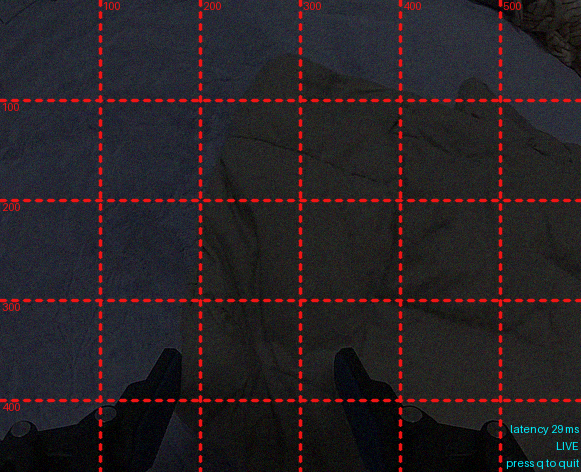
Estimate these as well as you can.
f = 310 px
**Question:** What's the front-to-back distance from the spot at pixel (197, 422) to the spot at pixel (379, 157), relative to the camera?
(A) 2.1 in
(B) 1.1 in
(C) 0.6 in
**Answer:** A

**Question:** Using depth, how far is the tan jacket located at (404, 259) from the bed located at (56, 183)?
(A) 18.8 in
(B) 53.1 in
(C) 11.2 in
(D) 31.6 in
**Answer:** C

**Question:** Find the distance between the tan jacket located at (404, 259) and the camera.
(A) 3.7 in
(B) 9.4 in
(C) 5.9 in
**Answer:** C

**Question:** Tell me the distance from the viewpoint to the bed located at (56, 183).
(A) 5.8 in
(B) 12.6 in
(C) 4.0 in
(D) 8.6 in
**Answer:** D

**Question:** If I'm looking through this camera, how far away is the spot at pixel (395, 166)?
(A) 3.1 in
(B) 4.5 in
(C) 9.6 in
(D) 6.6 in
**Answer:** D

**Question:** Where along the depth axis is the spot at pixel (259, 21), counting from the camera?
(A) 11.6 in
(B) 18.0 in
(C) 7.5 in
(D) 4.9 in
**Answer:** A

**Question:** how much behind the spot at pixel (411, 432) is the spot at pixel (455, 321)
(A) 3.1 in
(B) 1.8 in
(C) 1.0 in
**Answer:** A

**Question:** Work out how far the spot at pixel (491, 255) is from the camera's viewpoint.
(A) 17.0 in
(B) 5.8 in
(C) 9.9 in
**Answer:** B

